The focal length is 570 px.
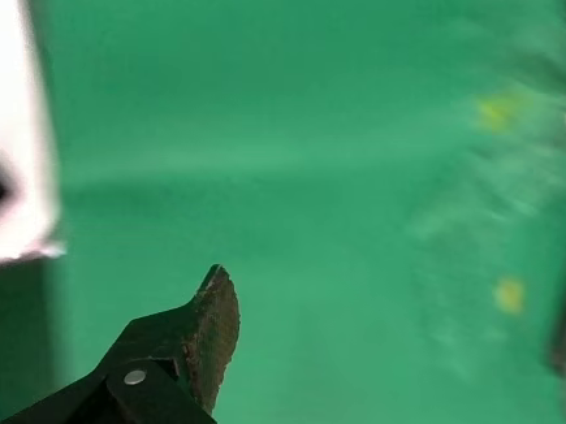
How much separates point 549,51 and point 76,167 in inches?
7.87

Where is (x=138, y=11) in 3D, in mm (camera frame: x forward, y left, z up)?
(250, 57, 82)

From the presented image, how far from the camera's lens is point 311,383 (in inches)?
9.24

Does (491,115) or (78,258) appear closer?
(491,115)

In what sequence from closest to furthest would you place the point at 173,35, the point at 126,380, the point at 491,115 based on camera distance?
the point at 126,380 → the point at 491,115 → the point at 173,35

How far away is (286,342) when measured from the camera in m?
0.237

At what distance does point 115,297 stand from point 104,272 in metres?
0.011

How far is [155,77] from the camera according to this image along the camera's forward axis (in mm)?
249

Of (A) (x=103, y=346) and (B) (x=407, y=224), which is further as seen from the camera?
(A) (x=103, y=346)

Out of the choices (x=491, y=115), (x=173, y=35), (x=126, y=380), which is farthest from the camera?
(x=173, y=35)

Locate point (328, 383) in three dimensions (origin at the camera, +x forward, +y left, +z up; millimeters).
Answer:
(233, -19, -71)

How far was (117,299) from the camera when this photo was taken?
0.826 feet

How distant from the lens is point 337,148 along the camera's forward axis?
232 millimetres

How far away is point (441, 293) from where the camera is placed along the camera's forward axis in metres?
0.224

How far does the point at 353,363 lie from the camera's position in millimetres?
231

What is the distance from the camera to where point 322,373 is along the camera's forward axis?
0.234m

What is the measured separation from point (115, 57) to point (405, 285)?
15.2cm

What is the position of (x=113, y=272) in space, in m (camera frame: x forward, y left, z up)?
(0.252, 0.069, -0.026)

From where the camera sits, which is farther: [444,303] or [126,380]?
[444,303]

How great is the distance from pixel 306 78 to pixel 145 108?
68 mm

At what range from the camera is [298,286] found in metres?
0.235

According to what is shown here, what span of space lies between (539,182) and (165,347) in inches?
6.57

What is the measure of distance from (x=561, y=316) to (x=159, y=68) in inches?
7.64
